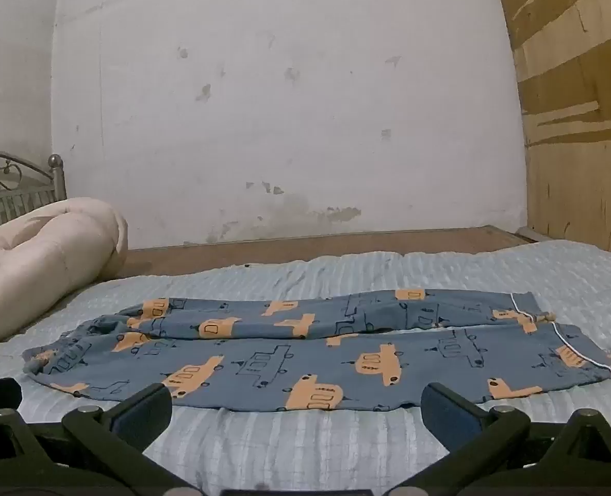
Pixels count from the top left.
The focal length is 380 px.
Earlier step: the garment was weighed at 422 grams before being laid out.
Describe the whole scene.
A pair of patterned pants is laid out on a bed with a light striped sheet. A puffy pale bundle of bedding sits on the left, and a worn, pale wall with scuffed patches is behind the bed. Dark gripper fingers show at the bottom of the view.

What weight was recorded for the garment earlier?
422 grams

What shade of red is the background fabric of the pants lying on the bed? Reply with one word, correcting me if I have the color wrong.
Blue-gray

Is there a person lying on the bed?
No, nobody is lying on the bed.

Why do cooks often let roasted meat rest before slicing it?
Resting helps the meat keep more of its juices when it is cut.

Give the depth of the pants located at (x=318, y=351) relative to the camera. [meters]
About 0.40m

